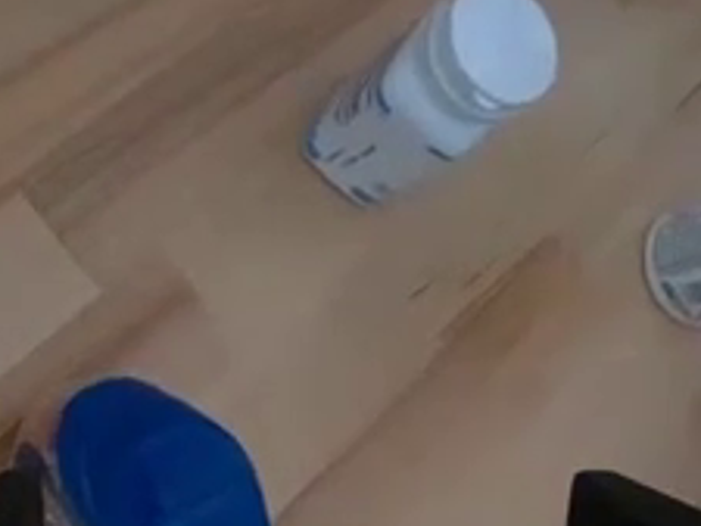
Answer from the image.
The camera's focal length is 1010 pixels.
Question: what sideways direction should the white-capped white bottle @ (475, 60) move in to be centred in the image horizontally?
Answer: left

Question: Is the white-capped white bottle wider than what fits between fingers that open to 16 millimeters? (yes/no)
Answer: yes

